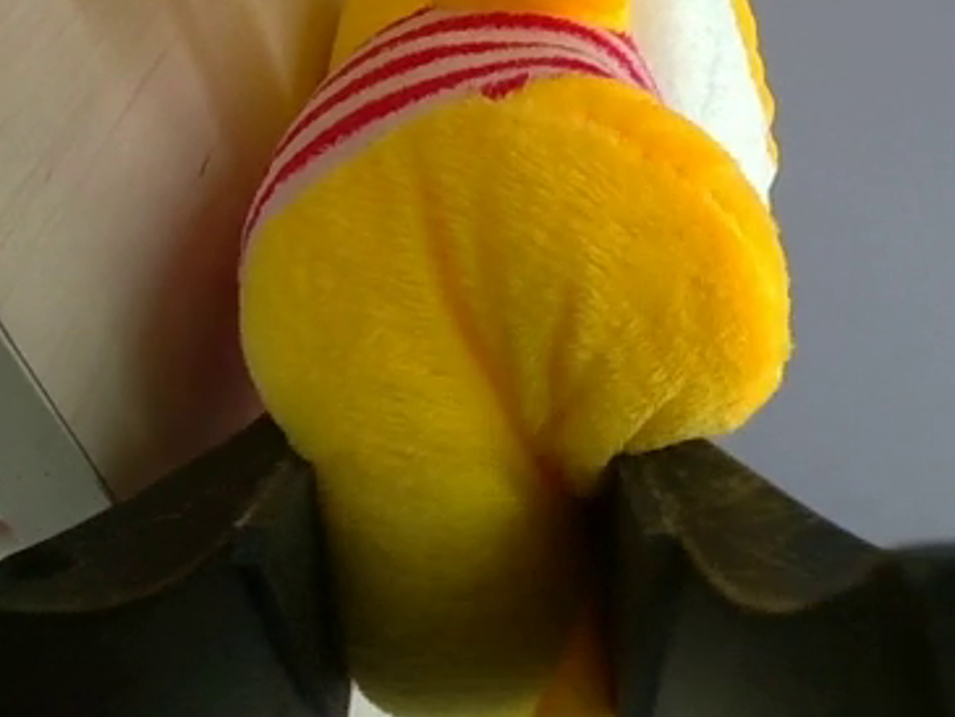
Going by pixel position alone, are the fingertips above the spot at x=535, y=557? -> yes
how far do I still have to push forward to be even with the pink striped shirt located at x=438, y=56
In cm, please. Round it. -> 1 centimeter
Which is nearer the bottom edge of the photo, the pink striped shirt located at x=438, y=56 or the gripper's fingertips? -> the gripper's fingertips
